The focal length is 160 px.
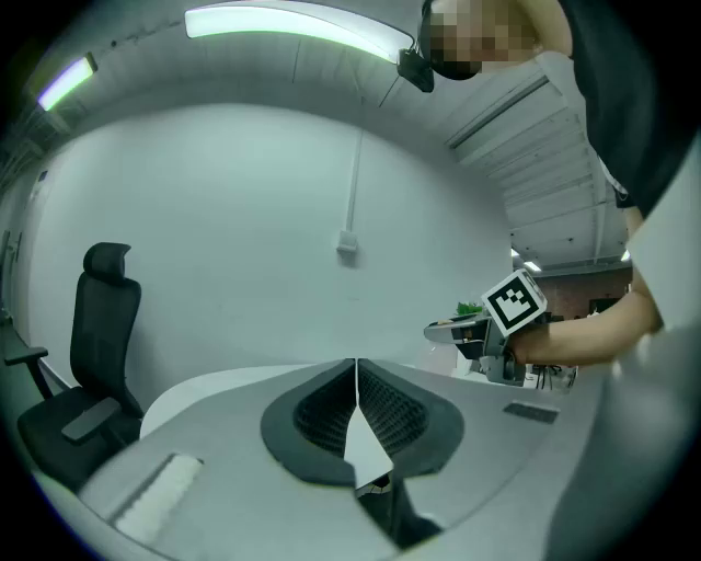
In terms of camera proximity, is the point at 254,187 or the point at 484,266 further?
the point at 484,266

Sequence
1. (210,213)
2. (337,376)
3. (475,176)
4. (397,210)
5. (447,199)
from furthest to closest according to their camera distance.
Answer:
1. (475,176)
2. (447,199)
3. (397,210)
4. (210,213)
5. (337,376)

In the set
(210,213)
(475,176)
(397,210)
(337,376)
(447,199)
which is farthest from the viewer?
(475,176)

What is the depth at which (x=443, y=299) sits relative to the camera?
3.191 feet

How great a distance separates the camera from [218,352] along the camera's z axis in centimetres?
57.3

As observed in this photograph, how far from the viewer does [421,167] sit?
1.03 m

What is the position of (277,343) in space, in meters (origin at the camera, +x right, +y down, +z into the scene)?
(-0.323, 0.282, 0.661)

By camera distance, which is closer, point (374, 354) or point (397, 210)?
point (374, 354)

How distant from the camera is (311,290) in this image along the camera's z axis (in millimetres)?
729

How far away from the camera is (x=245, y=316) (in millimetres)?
630

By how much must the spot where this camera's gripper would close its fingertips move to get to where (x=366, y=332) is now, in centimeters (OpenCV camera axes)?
(6.5, 21.1, 68.3)

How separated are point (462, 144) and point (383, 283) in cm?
161.1

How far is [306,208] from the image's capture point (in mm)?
749

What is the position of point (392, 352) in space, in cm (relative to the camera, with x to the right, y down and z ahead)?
(22.0, 39.2, 83.0)

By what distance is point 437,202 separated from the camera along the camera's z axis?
1.04 metres

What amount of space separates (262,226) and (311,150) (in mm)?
527

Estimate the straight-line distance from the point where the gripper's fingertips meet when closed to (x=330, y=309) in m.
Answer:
0.65

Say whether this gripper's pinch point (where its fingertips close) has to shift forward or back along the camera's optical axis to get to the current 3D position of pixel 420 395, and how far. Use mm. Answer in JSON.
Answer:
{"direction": "back", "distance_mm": 49}

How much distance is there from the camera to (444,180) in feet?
3.62

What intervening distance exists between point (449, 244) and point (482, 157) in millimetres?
1268

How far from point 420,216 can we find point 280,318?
0.98 metres

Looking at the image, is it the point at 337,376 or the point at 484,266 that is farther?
the point at 484,266

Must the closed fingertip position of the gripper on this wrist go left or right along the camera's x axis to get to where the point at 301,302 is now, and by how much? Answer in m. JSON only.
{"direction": "left", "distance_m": 0.229}

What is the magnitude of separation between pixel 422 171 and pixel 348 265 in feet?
3.04

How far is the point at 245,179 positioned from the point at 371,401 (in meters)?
0.97

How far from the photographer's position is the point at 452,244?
1.05m

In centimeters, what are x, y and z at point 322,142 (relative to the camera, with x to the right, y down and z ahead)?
(-17.1, -80.6, 80.5)
